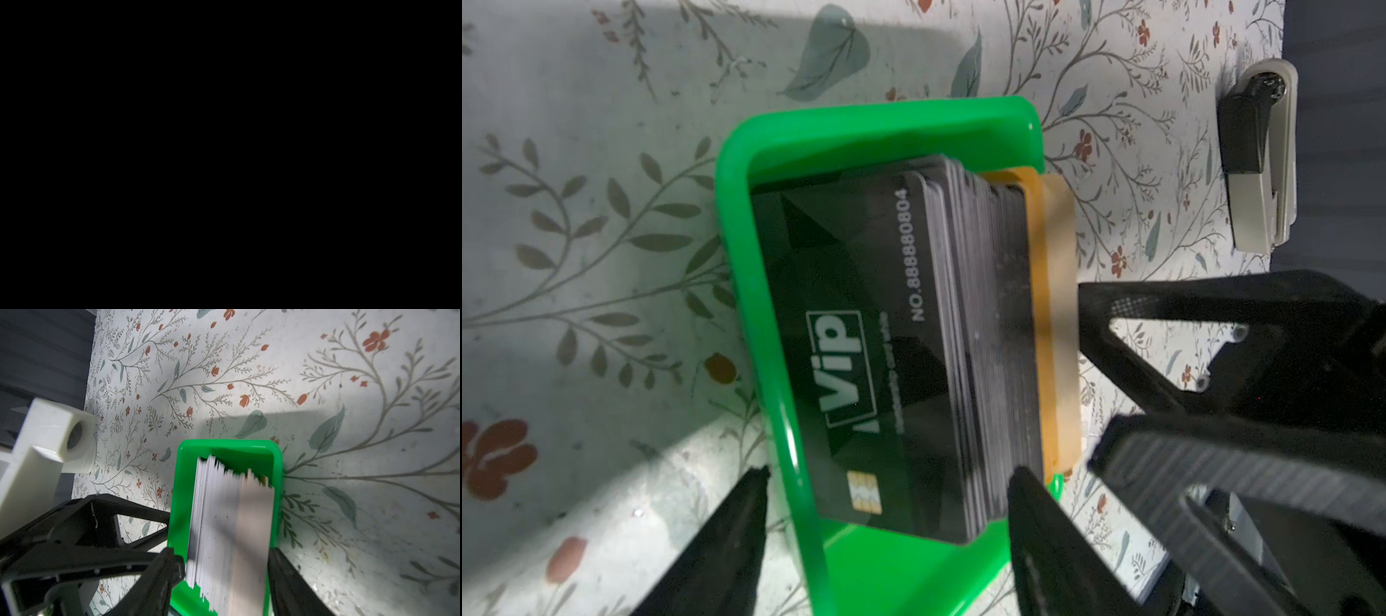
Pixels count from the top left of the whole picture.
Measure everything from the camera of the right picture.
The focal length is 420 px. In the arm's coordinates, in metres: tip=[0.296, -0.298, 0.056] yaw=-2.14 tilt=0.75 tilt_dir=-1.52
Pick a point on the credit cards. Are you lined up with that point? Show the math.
Credit cards: at (870, 332)
Where the gripper would land if lowered vertically: (842, 464)
Offset right in the picture ≈ 0.001 m
Offset up in the picture ≈ 0.033 m
Picture right, in the arm's axes = (cos(yaw), sin(yaw)) = (cos(-2.14), sin(-2.14)) = (-0.539, -0.842)
Picture up, in the arm's axes = (-sin(yaw), cos(yaw)) = (0.842, -0.539)
Move = offset right × picture right + offset up × picture up = 0.001 × (-0.539, -0.842) + 0.033 × (0.842, -0.539) = (0.027, -0.019) m
New position = tip + move = (0.296, -0.298) + (0.027, -0.019) = (0.323, -0.317) m
Length of the move = √(0.027² + (-0.019)²) = 0.033 m
Lined up (within 0.02 m)? 0.033 ≥ 0.02, so no
